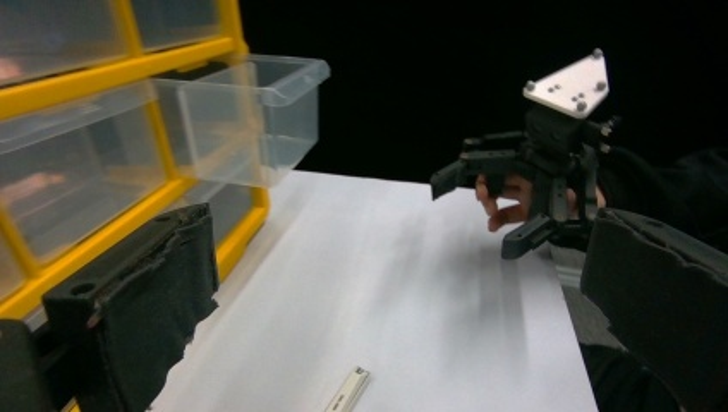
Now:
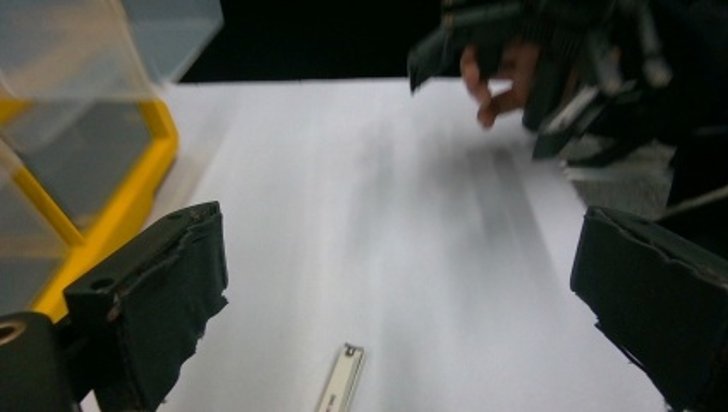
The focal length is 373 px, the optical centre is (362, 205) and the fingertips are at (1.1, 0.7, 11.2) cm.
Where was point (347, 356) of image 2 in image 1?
[357, 373]
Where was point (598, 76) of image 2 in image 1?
[550, 208]
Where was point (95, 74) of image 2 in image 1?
[233, 166]
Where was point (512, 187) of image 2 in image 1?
[509, 281]
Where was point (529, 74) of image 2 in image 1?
[528, 198]
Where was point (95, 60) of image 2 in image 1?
[235, 157]
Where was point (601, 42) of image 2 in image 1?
[562, 186]
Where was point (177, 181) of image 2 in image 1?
[262, 238]
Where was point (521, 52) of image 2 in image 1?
[521, 182]
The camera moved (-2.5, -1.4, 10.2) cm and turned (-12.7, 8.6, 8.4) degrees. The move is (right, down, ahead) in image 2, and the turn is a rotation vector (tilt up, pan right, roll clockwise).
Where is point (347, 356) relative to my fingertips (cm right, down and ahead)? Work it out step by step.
In image 1: (357, 373)
Lens distortion: small
Corrected for the turn = (357, 373) rotated by (12.7, -8.6, -8.4) degrees = (320, 285)
Disparity in y = 285 - 356 = -71 px
Pixels from centre = 285 - 205 = 80 px
Depth = (focal length * move down - pixels from centre * move ahead) / disparity = (373 * (-1.4) - 80 * 10.2) / (-71) = (-522.2 - 816) / (-71) = -1338.2 / (-71) = 18.8 cm
Right of the camera = (x - centre x) * depth / focal length = (347 - 362) * 18.8 / 373 = -0.8 cm
Down from the camera = (y - centre y) * depth / focal length = (356 - 205) * 18.8 / 373 = 7.6 cm
Offset = (right, down, depth) - fingertips = (-0.8, 7.6, 18.8) - (1.1, 0.7, 11.2) = (-1.9, 6.9, 7.6) cm
Between the fingers? no
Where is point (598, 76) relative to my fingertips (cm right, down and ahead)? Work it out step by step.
In image 1: (550, 208)
Lens distortion: small
Corrected for the turn = (550, 208) rotated by (12.7, -8.6, -8.4) degrees = (481, 104)
Disparity in x = 481 - 598 = -117 px
Pixels from centre = 481 - 362 = 119 px
Depth = (focal length * move right - pixels from centre * move ahead) / disparity = (373 * (-2.5) - 119 * 10.2) / (-117) = (-932.5 - 1213.8) / (-117) = -2146.3 / (-117) = 18.3 cm
Right of the camera = (x - centre x) * depth / focal length = (598 - 362) * 18.3 / 373 = 11.6 cm
Down from the camera = (y - centre y) * depth / focal length = (76 - 205) * 18.3 / 373 = -6.3 cm
Offset = (right, down, depth) - fingertips = (11.6, -6.3, 18.3) - (1.1, 0.7, 11.2) = (10.5, -7.0, 7.1) cm
Between the fingers? no
